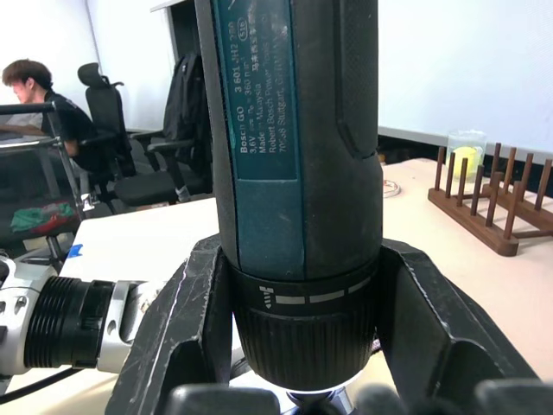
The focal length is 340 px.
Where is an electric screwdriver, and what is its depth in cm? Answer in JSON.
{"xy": [290, 65], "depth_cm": 5.9}
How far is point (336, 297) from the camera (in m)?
0.072
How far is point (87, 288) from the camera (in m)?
0.225
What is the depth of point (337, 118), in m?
0.062
